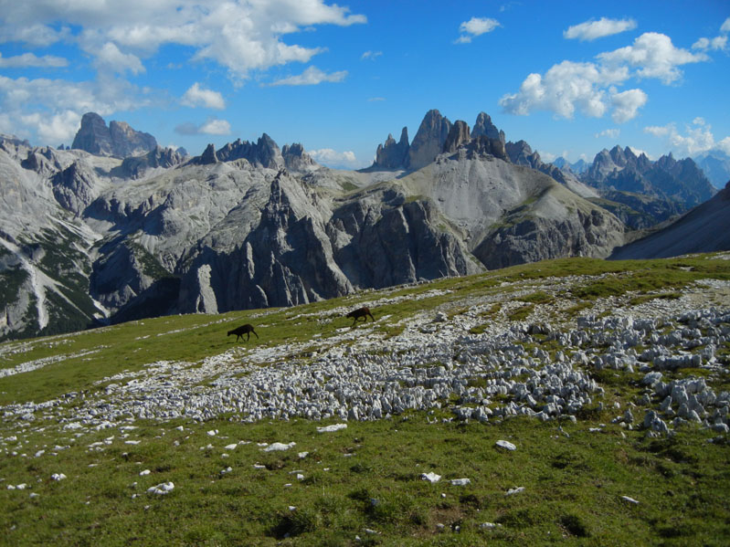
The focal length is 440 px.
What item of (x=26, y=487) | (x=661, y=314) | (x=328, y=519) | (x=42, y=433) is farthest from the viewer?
(x=661, y=314)

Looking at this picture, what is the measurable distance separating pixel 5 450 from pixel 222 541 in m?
16.6

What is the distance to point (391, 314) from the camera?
50.5m

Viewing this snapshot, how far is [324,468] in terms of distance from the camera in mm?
15532

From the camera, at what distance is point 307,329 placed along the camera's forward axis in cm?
5135

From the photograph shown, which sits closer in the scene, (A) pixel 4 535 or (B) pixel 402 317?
(A) pixel 4 535

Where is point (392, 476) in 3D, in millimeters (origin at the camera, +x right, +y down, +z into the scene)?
(904, 6717, 14529)

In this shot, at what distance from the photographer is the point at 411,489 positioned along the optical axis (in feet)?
44.4

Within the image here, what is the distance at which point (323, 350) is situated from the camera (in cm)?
3713

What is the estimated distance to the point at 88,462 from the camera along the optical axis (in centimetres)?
1851

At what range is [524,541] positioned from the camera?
10.6 m

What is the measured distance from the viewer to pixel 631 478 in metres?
12.9

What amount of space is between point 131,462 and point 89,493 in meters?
2.68

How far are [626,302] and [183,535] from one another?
38.0m

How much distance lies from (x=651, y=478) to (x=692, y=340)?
42.5 ft

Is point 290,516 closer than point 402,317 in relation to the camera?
Yes

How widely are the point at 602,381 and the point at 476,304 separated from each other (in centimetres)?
2752

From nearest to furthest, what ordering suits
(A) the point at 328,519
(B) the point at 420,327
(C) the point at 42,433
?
1. (A) the point at 328,519
2. (C) the point at 42,433
3. (B) the point at 420,327

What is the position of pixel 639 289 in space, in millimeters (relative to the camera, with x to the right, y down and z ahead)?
(26768, 1658, 42943)

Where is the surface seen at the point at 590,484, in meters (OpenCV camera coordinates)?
(6.59, 6.18, 12.84)

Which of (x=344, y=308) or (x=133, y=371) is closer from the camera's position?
(x=133, y=371)

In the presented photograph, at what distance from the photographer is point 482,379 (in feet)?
73.1

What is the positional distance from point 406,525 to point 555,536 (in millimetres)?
3720
